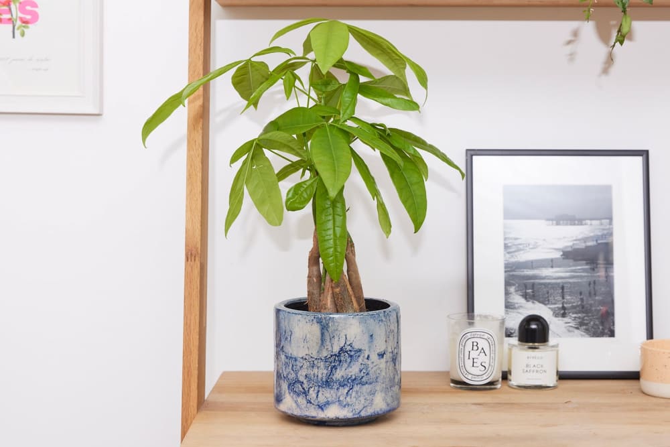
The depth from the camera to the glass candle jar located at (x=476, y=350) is 1.16 metres.
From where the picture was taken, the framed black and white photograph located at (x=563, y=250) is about 1.24 metres away.
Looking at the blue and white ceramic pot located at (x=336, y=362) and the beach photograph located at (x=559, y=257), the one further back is the beach photograph.
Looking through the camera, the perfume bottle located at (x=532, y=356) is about 1.16 metres away.
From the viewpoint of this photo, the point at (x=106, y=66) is 1.25 metres away.
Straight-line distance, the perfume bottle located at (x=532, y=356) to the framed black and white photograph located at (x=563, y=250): 0.16 metres.
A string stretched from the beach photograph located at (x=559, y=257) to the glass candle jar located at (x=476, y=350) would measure 0.19 metres.
